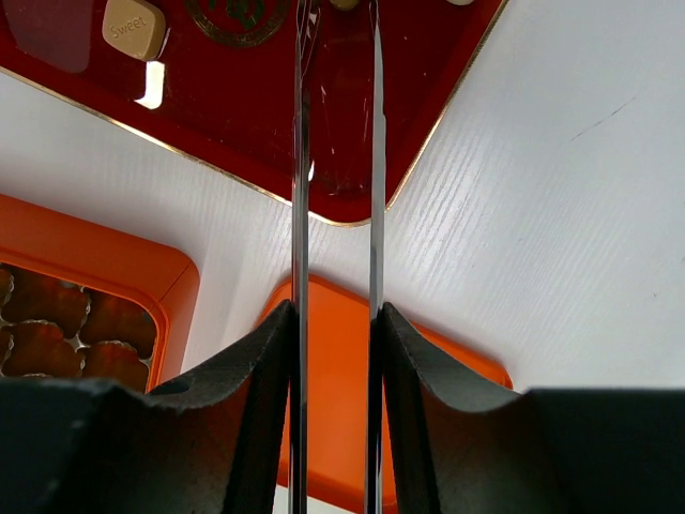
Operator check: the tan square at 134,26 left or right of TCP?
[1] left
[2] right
1
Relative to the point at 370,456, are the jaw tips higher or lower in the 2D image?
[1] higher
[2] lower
1
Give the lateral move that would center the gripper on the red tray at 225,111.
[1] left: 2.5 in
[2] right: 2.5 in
1
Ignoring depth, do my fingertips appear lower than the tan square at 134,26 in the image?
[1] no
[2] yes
2
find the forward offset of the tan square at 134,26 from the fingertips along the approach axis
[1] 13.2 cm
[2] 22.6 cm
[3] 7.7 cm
1
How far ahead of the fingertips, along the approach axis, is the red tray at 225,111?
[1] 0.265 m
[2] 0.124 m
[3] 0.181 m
2
